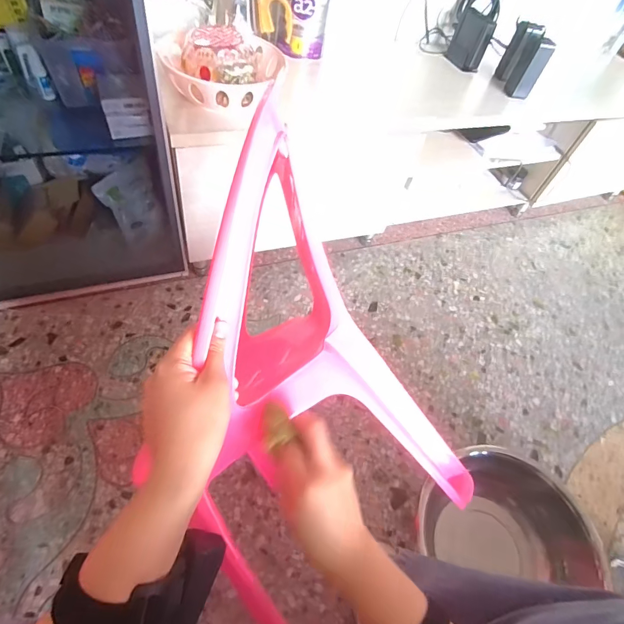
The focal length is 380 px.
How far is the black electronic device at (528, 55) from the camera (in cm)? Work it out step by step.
Opposite edges: (542, 26), (508, 97)
True span: about 19.6 cm
Apparent span = sqrt((542 - 508)^2 + (97 - 26)^2) = 79 px
Distance from the camera = focal length * true span / apparent span = 380 * 19.6 / 79 = 94.3 cm
